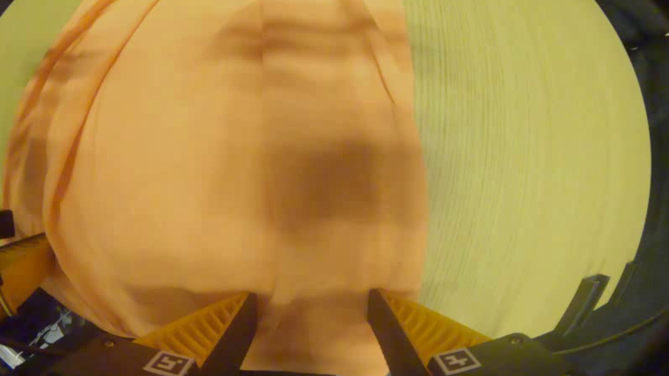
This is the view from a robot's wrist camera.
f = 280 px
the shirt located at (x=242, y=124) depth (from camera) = 120 mm
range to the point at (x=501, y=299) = 144 mm
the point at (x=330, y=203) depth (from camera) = 127 mm
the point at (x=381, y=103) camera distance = 125 mm
